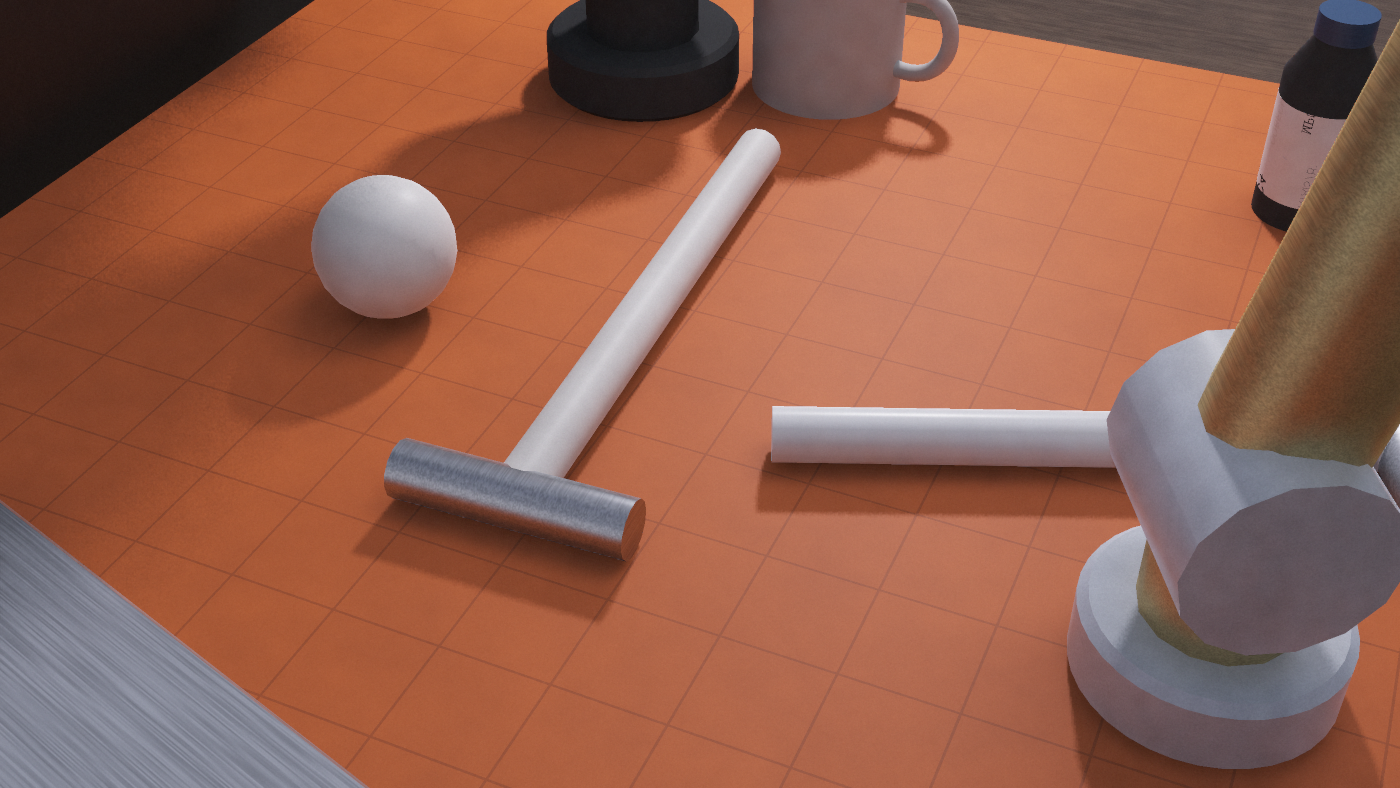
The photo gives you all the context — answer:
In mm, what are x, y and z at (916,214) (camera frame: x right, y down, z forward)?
(118, -98, 895)

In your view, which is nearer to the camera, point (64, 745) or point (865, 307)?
point (64, 745)

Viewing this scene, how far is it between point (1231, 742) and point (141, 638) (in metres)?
0.410

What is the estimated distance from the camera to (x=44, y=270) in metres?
0.855

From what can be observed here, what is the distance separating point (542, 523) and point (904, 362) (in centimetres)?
21.0

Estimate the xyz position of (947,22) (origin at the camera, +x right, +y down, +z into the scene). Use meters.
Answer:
(0.143, -0.214, 0.946)

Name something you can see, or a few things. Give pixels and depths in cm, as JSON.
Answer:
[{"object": "mug", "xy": [839, 54], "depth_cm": 95.1}, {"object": "hammer", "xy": [587, 394], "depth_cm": 73.4}]

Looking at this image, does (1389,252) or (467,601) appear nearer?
(1389,252)

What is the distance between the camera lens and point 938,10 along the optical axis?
94.4 cm

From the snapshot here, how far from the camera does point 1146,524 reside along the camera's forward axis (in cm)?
57.7

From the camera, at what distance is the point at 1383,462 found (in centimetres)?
70.9

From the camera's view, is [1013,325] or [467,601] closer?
[467,601]

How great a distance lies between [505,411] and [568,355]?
0.051 m

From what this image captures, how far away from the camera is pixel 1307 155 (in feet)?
2.791

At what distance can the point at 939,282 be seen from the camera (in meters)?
0.844

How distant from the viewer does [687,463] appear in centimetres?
73.3

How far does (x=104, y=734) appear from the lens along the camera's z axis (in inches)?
23.52

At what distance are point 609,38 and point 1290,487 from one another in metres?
0.565
